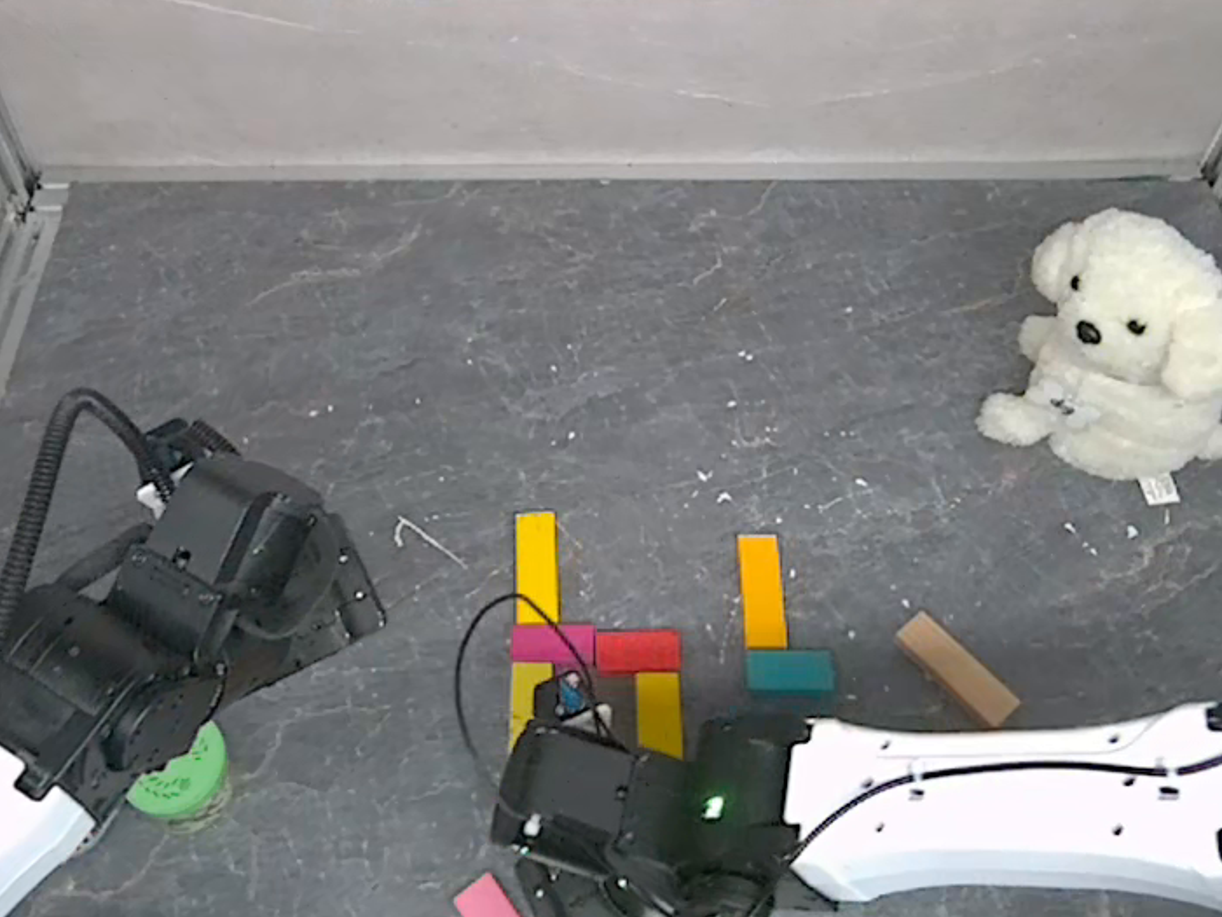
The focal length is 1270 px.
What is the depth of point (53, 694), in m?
0.484
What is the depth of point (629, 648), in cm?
92.4
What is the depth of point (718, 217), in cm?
120.4
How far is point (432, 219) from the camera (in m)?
1.202
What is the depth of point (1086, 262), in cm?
91.7
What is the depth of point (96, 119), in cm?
122.3
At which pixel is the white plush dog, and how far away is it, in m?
(1133, 364), 0.910 m
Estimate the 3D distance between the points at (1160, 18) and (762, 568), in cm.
61.8
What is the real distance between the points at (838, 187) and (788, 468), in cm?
32.4
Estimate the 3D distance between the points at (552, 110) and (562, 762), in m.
0.718
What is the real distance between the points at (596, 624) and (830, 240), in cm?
44.7
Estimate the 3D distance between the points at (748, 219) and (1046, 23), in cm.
31.6
